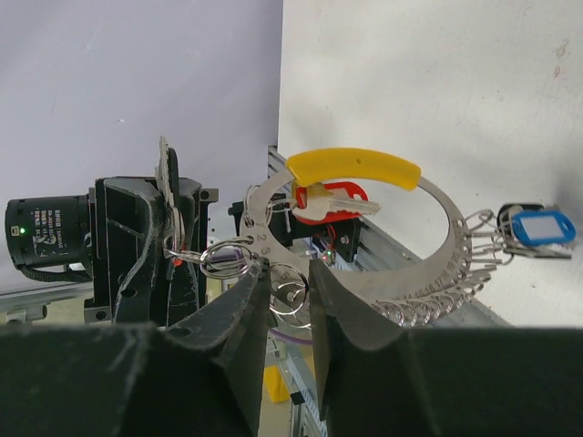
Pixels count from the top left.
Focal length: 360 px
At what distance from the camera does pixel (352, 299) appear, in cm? 9.6 centimetres
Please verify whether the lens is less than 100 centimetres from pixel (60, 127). yes
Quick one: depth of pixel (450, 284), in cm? 18.0 centimetres
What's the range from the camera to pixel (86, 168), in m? 0.701 metres
